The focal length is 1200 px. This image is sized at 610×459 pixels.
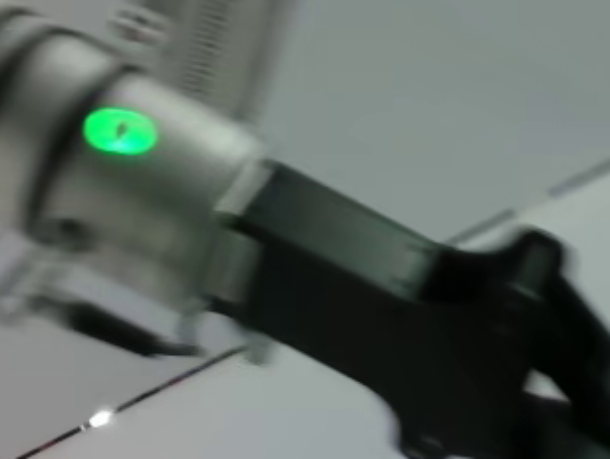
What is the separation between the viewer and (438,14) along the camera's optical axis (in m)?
0.897

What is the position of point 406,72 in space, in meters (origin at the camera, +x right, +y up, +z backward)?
(0.076, 0.118, -0.899)

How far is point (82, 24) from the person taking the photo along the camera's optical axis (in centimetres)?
75.2

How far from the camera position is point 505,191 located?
991 millimetres

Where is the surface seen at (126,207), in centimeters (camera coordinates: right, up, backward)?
(-4.9, 0.6, -34.1)

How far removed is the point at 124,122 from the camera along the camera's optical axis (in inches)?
13.40

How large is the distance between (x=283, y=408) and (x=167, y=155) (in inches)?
20.27

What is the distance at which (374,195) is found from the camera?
91.9 cm

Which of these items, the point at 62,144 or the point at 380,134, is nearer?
the point at 62,144

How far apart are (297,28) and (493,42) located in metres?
0.187

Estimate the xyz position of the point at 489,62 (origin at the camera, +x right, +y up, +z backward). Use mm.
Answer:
(145, 132, -942)

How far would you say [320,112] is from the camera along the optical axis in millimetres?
868

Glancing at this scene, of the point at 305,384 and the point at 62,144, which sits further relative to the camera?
the point at 305,384

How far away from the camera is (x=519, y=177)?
3.271 feet

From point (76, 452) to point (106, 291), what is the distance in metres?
0.111

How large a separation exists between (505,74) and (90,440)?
42.4 centimetres

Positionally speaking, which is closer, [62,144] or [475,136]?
[62,144]

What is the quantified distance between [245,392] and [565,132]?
0.370m

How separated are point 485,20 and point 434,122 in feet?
0.288

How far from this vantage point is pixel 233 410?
83.9 centimetres

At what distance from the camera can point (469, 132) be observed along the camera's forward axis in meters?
0.953
